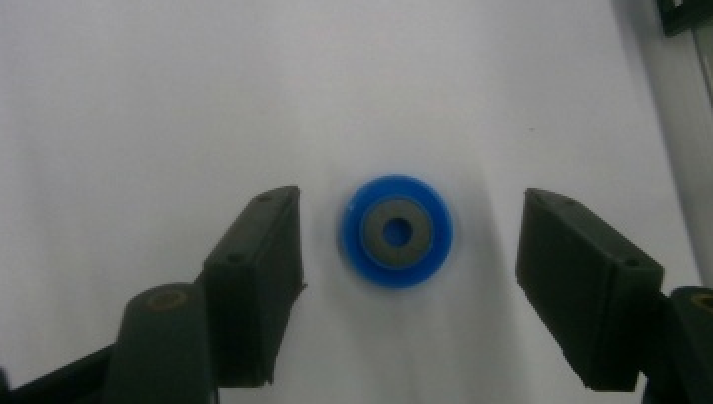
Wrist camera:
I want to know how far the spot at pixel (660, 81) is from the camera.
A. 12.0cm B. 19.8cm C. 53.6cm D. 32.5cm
A
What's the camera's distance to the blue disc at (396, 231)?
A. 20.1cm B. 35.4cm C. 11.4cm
C
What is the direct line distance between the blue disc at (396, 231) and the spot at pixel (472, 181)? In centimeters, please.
2.6cm
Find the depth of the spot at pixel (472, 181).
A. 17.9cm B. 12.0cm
B
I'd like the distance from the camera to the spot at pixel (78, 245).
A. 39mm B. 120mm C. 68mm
B
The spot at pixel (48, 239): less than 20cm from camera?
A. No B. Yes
B
